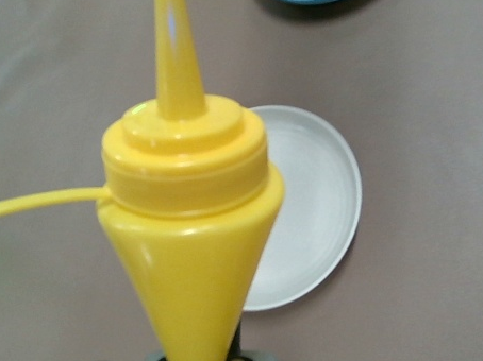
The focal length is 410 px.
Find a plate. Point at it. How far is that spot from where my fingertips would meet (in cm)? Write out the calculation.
Where the fingertips would meet: at (219, 335), depth ≈ 16.4 cm
Plate: at (315, 226), depth ≈ 37.5 cm
Ahead = object depth − fingertip depth = 37.5 − 16.4 = 21.1 cm
Right of the fingertips ≈ 7.4 cm
Down from the fingertips ≈ -2.2 cm
Straight-line distance = √(ahead² + right² + down²) = √(21.1² + 7.4² + (-2.2)²) = 22.5 cm
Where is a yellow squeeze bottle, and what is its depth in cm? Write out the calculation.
Position in the image: (187, 212)
Edges: (106, 183), (269, 230)
Span in the image = √((269 − 106)² + (230 − 183)²) = 170 px
Physical span ≈ 4.0 cm
Distance from the camera = focal length × physical span ÷ span in the image = 410 × 4.0 ÷ 170 = 9.6 cm
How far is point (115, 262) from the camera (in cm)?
45.5
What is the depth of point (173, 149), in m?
0.088
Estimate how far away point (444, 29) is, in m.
0.396
